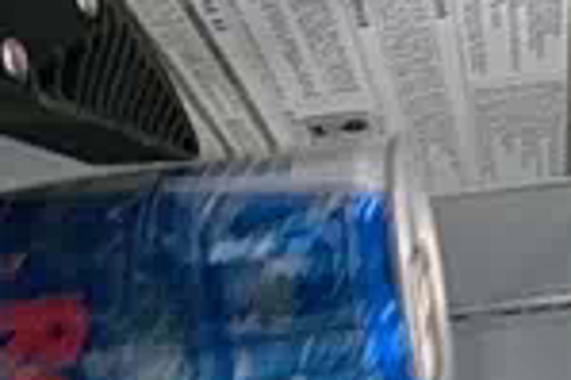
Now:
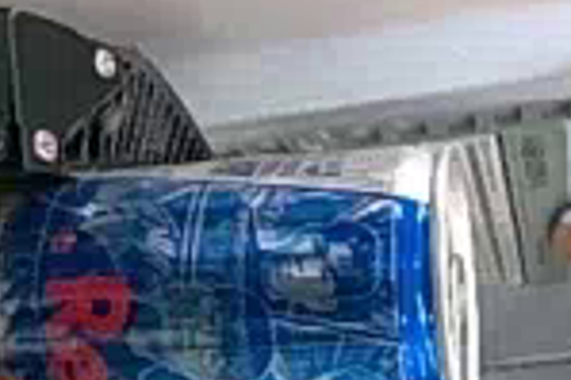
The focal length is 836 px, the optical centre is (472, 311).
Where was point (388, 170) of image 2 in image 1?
moved
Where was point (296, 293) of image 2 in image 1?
moved
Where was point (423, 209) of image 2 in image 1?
moved
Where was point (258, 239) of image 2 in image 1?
moved
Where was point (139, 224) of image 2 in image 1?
moved
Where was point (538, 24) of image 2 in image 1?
out of view
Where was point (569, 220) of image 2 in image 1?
out of view
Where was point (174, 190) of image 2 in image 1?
moved
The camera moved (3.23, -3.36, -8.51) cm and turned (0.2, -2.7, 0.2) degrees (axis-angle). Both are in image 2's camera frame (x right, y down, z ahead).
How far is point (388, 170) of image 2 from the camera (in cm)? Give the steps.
In image 1: it moved, so can't triangulate
Estimated depth ≈ 13.6 cm
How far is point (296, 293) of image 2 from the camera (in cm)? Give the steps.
In image 1: it moved, so can't triangulate
Estimated depth ≈ 12.8 cm
